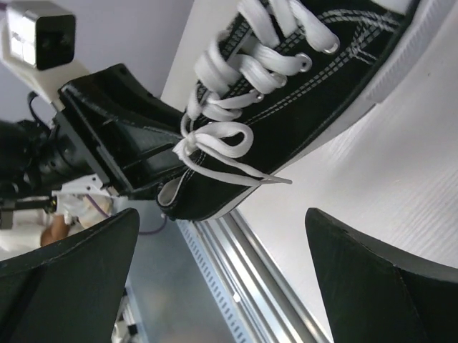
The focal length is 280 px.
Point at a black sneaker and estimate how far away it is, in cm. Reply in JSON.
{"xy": [310, 64], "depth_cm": 14.4}
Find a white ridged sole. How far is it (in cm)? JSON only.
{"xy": [393, 64], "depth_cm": 12.6}
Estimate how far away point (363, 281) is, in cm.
8.7
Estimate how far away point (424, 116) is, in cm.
27.1
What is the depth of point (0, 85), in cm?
60.5
